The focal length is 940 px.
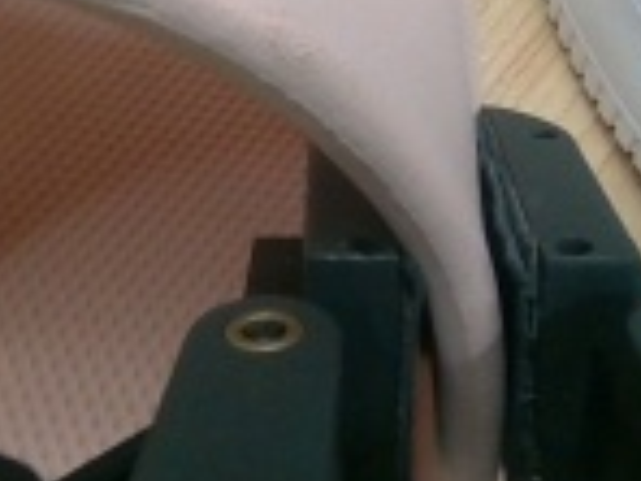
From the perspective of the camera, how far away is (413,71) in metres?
0.089

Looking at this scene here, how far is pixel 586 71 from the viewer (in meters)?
0.151

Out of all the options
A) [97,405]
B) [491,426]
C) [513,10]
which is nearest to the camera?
[491,426]

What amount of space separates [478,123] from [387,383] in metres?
0.038

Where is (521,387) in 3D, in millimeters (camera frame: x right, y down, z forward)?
(18, 13, 84)

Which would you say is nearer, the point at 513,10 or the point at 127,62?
the point at 127,62

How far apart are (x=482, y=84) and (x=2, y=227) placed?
3.05 inches

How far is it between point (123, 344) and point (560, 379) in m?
0.064

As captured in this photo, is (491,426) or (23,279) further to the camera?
(23,279)

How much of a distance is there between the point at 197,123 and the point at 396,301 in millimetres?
64

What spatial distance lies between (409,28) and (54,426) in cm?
6.6

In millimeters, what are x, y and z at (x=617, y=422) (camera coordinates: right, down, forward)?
(24, 15, 76)

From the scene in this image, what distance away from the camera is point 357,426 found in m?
0.082

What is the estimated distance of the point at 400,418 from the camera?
0.083 m

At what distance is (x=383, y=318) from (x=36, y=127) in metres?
0.077

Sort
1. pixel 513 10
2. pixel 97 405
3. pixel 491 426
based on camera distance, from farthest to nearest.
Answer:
pixel 513 10 > pixel 97 405 > pixel 491 426

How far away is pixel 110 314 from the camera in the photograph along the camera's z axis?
12.8cm

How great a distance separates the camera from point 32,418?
4.71 inches

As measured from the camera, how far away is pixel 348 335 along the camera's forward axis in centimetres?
8.2

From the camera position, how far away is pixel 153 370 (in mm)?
123

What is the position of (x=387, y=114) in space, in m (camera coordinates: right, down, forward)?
(0.006, -0.011, 0.079)

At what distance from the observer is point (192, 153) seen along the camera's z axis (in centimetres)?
13.7

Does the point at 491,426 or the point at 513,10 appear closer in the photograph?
the point at 491,426
